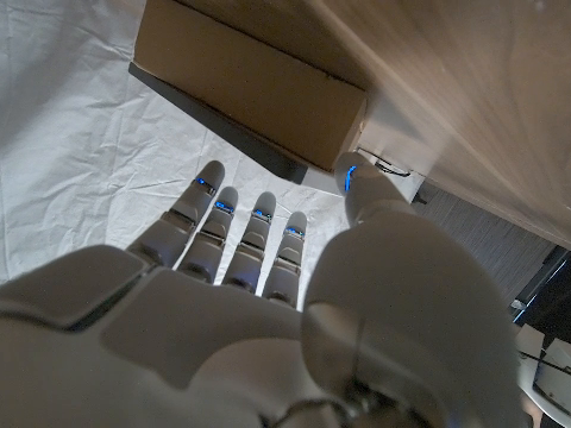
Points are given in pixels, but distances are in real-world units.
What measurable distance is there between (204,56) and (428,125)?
19.4cm

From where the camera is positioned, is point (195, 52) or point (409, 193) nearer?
point (195, 52)

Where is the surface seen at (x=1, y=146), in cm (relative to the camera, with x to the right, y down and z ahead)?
(-59.1, -12.9, 52.9)

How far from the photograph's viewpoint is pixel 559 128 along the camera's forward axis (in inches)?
4.55

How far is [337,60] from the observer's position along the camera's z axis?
0.174 meters

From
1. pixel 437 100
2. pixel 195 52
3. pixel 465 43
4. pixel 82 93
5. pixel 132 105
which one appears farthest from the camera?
pixel 132 105

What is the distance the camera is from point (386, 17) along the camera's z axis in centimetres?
10.1

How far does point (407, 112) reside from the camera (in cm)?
20.9

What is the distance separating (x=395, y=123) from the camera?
27.2 centimetres

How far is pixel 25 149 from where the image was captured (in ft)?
1.794

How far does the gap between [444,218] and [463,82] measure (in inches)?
85.93

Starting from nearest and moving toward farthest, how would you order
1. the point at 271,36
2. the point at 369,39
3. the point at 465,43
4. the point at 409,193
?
the point at 465,43
the point at 369,39
the point at 271,36
the point at 409,193

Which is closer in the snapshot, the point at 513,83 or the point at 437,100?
the point at 513,83

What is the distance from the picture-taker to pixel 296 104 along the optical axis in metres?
0.213

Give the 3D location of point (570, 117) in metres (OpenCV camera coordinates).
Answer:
(0.106, -0.033, 0.103)

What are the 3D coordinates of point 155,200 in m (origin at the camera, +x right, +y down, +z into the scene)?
(-0.371, -0.035, 0.736)

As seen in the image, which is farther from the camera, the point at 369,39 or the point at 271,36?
the point at 271,36

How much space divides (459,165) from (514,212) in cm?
27.1

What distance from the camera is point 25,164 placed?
0.561 metres

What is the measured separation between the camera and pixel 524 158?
0.177 meters

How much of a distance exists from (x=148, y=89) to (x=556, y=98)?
0.700m

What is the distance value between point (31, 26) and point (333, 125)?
0.661 m

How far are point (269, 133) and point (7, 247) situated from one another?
0.806 metres
